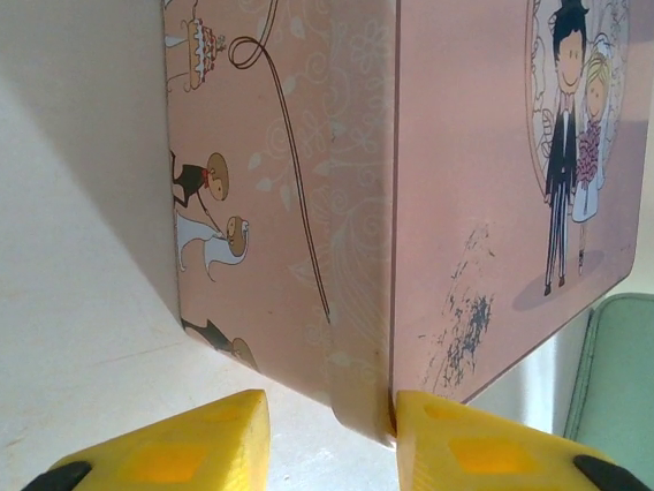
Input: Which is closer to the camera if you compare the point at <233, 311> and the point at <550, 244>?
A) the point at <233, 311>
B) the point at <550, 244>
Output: A)
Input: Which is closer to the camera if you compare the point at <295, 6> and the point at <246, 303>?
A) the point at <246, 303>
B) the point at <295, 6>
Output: B)
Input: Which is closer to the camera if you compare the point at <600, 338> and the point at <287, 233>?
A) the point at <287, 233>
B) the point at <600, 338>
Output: A)
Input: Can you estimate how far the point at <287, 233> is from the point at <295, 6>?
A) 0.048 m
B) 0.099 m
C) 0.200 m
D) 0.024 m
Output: A)
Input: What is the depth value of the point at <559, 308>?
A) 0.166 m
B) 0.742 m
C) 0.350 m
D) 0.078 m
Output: A)
